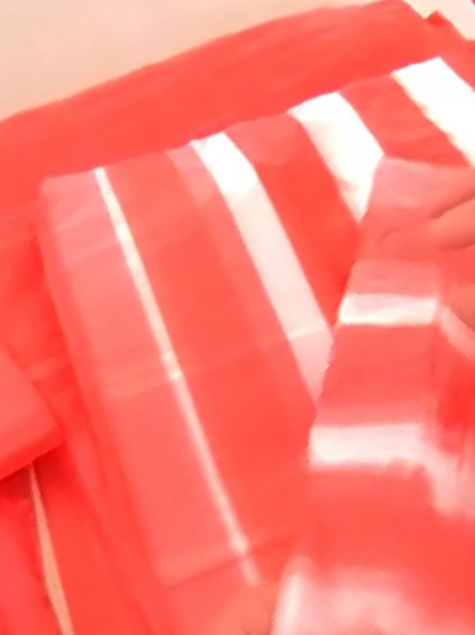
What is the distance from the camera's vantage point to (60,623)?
0.436 metres

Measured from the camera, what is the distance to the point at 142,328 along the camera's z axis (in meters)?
0.473

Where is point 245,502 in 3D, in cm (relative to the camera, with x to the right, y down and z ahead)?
(0.4, 8.6, 43.3)

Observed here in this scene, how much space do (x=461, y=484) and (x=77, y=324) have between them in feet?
0.690

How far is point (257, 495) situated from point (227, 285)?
11.2cm

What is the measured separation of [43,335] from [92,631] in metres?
0.154

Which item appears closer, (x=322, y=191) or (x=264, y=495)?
(x=264, y=495)

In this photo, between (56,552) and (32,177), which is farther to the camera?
(32,177)

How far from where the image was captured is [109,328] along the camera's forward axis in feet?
1.555

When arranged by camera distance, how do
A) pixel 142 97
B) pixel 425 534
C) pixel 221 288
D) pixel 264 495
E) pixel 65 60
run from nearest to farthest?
pixel 425 534, pixel 264 495, pixel 221 288, pixel 142 97, pixel 65 60

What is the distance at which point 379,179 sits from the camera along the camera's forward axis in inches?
20.34

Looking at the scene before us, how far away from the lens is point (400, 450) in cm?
39.4

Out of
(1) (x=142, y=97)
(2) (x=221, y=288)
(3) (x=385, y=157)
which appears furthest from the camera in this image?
(1) (x=142, y=97)

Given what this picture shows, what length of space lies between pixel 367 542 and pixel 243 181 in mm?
228

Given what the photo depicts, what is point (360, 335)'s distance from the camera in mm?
436

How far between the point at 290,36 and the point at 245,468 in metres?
0.322

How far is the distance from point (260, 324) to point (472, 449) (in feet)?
0.428

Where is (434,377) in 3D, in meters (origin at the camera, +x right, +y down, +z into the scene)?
(0.088, 0.027, 0.410)

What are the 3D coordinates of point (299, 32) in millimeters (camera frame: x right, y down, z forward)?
(43, -199, 628)

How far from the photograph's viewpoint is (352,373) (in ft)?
1.399

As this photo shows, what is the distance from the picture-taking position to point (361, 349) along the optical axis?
0.431 m

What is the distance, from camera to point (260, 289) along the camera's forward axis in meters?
0.487

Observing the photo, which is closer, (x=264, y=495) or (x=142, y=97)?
(x=264, y=495)
